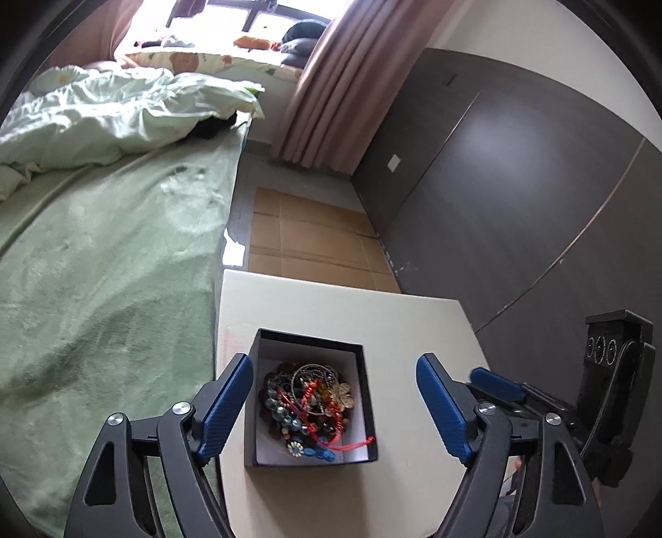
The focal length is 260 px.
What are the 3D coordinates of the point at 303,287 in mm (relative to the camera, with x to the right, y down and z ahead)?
(-38, -1, 334)

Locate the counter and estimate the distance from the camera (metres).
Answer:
(331, 306), 0.333 metres

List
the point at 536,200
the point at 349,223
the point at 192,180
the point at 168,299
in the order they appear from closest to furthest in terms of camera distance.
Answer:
the point at 168,299 < the point at 192,180 < the point at 536,200 < the point at 349,223

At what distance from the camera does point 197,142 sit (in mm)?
475

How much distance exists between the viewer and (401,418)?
26.7 centimetres

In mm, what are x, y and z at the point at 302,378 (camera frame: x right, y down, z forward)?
(-27, 80, 214)

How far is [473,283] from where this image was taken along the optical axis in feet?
2.609

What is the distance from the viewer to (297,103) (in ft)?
3.796

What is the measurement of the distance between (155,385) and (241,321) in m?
0.117

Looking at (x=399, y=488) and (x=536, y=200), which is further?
(x=536, y=200)

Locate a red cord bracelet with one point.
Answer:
[331,435]

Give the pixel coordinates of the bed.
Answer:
(103, 269)

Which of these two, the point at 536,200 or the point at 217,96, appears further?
the point at 536,200

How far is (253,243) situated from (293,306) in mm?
737

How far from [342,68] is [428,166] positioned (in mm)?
747

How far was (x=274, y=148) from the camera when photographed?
137.6 centimetres

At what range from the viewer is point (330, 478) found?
0.192 metres

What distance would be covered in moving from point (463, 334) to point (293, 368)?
32.4cm

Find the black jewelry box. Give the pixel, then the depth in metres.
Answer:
(308, 344), 0.228 metres

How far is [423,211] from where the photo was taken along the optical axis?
1.052 metres

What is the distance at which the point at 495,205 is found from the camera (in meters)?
0.718
